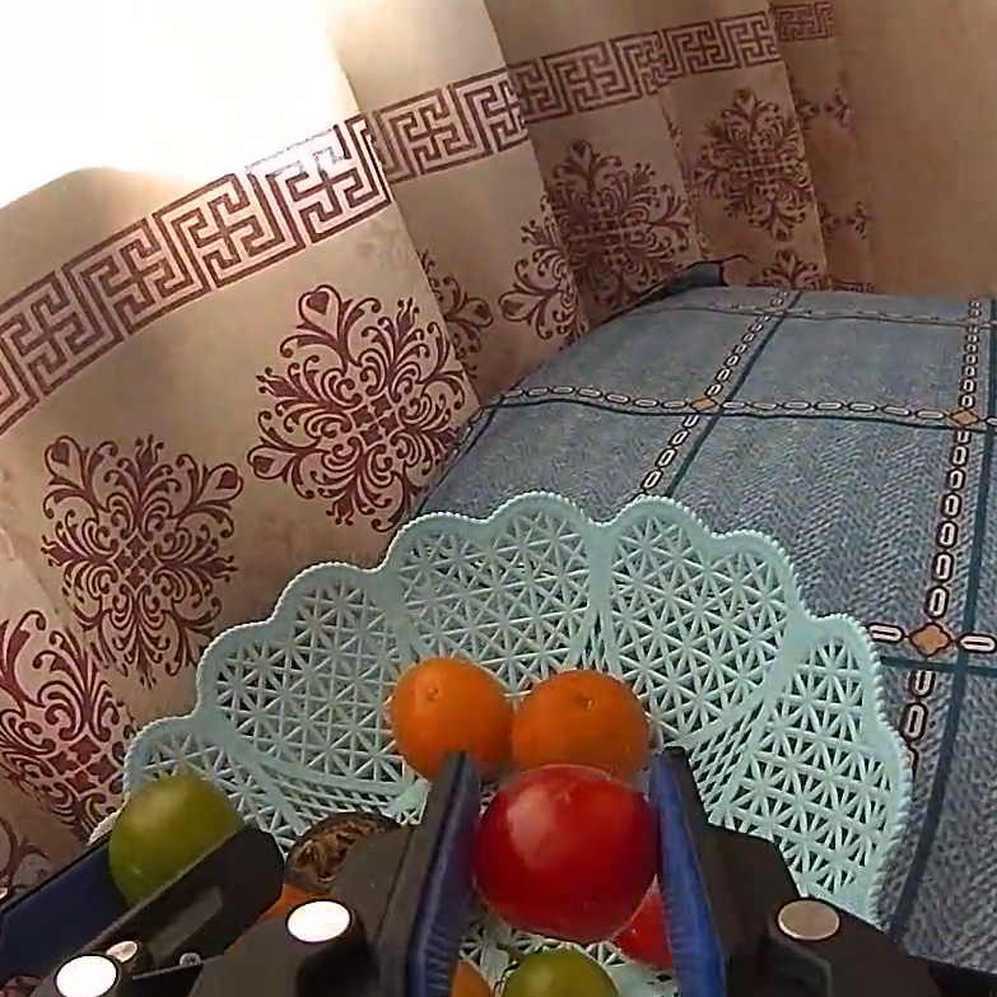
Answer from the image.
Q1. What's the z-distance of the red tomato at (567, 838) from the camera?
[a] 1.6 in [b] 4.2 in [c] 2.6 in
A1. [b] 4.2 in

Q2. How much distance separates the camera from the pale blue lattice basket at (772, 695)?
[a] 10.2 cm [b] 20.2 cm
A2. [b] 20.2 cm

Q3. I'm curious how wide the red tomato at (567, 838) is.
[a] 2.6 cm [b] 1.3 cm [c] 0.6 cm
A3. [a] 2.6 cm

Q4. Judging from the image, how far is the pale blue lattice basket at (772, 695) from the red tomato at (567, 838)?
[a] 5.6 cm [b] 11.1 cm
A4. [b] 11.1 cm

